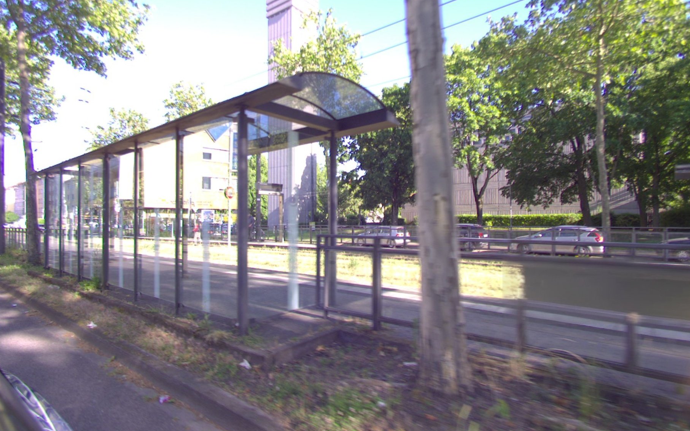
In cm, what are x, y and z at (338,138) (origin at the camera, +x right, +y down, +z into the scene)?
(-9, -99, 504)

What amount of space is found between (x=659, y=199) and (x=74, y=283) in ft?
115

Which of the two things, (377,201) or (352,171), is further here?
(377,201)

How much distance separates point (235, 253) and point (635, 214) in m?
41.1

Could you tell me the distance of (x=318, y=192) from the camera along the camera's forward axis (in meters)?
52.3

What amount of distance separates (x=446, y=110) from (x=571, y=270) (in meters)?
9.27

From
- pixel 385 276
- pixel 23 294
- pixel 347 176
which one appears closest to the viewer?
pixel 23 294

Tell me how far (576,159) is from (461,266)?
26.8 m

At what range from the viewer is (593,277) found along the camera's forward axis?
30.0ft

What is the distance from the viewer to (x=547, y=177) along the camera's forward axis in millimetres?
31039

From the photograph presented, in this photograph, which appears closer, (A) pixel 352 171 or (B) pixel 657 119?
(B) pixel 657 119

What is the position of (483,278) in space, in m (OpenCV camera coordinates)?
(3.13, 1.38, 8.62)

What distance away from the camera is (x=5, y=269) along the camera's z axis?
33.9 ft

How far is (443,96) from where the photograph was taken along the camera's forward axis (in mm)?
2578

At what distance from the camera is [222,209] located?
76001 millimetres

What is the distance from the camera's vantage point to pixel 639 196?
32.9m

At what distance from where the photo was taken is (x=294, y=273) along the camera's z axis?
10.2 m

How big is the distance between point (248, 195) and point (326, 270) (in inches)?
285

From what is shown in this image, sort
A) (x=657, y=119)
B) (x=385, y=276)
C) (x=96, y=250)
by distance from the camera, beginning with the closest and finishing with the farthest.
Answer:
(x=96, y=250) → (x=385, y=276) → (x=657, y=119)

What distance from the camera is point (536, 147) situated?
111 ft

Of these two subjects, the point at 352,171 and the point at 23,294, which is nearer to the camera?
the point at 23,294

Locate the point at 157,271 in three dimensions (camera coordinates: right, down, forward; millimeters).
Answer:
(-4250, 1245, 8577)

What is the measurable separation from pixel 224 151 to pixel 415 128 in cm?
486
